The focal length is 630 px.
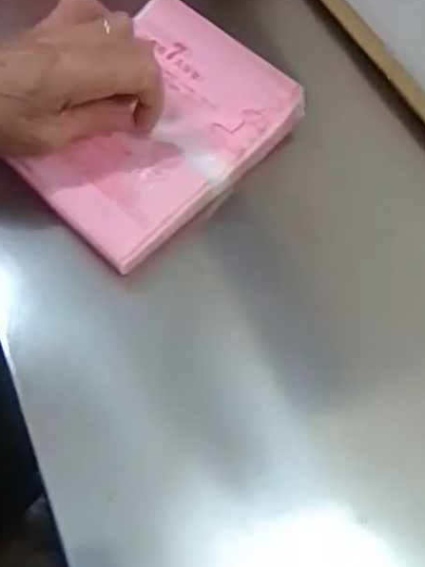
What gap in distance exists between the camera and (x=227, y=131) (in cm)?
39.5

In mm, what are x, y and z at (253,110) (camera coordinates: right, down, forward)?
(26, -110, 397)

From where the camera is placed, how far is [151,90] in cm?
33.6

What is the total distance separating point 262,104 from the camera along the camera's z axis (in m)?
0.394

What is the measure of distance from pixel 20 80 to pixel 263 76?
161 mm

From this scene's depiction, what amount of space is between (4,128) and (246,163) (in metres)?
0.153

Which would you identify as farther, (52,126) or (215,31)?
(215,31)

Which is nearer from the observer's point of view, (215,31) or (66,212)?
(66,212)

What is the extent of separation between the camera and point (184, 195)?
0.367m

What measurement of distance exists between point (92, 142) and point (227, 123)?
0.291 ft

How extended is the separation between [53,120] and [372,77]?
0.271 metres

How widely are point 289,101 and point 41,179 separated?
0.527 ft

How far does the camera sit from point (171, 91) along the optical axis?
0.397 meters

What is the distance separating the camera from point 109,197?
36.3 cm

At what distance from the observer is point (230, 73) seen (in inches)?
15.80

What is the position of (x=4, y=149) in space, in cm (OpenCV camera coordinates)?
(-11.7, -7.5, 34.2)

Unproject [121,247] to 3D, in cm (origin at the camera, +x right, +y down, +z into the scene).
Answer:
(-5.1, -2.1, 35.3)

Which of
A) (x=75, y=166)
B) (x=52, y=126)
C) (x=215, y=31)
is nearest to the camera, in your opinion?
(x=52, y=126)

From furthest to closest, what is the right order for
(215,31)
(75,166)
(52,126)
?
(215,31)
(75,166)
(52,126)

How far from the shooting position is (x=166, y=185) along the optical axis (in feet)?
1.212

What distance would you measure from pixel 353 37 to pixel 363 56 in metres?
0.016

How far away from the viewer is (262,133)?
0.396 m
